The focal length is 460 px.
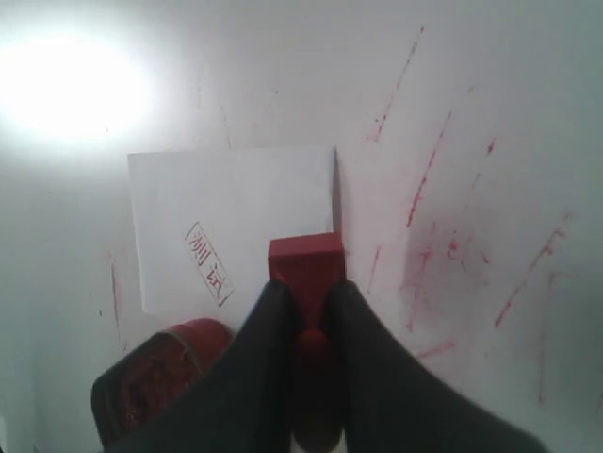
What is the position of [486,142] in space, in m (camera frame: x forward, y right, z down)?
(0.134, 0.053, -0.018)

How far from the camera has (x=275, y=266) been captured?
0.114 metres

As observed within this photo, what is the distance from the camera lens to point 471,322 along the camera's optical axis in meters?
0.141

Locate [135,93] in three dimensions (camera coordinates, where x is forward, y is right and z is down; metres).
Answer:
(0.250, -0.088, -0.059)

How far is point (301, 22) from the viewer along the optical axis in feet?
0.571

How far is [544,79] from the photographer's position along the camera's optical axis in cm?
12.4

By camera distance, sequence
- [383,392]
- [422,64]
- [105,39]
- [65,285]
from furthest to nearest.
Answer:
[65,285] → [105,39] → [422,64] → [383,392]

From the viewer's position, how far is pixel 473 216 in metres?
0.138

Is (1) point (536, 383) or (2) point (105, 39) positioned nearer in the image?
(1) point (536, 383)

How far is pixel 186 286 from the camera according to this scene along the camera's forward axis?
9.19 inches

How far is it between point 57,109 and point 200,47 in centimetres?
15.5

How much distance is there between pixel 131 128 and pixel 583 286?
0.222 metres

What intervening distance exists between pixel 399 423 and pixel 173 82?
20.2cm

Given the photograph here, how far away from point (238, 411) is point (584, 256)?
99mm

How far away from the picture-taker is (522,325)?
0.132 meters

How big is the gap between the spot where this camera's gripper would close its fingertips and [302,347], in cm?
1.9

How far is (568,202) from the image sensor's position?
12.2 centimetres

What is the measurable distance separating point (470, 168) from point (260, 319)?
7.8cm

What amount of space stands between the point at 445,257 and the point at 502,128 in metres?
0.042

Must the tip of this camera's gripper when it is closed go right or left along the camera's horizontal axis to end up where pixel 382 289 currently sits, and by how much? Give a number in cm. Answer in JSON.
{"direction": "right", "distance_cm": 2.9}

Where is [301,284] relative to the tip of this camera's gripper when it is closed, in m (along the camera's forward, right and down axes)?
(-0.007, 0.001, -0.012)

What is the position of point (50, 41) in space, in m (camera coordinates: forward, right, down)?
(0.312, -0.166, -0.108)

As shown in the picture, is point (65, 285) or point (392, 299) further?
point (65, 285)

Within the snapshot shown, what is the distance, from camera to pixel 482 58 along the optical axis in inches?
5.25

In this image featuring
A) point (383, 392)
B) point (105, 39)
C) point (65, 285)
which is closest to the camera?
point (383, 392)

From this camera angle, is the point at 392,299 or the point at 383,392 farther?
the point at 392,299

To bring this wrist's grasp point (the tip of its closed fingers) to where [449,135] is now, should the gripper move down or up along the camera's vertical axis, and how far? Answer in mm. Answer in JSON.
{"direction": "up", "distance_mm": 53}
